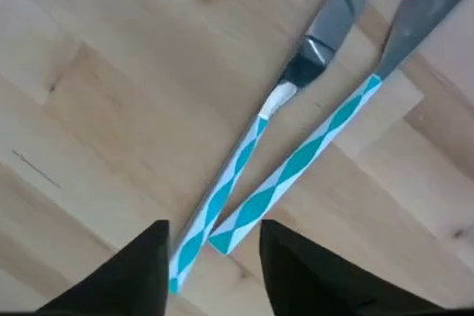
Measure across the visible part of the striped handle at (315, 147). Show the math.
Physical size ≈ 11.7 cm
Opposite edges: (216, 247), (381, 82)
Apparent size = √((381 - 216)² + (247 - 82)²) = 233 px
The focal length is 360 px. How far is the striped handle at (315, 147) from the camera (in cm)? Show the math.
Distance = focal length × physical size / apparent size = 360 × 11.7 / 233 = 18.1 cm
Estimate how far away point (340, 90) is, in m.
0.17
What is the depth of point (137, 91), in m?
0.18
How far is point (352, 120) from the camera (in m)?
0.18
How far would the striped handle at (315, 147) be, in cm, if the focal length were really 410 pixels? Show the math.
Distance = focal length × physical size / apparent size = 410 × 11.7 / 233 = 20.6 cm
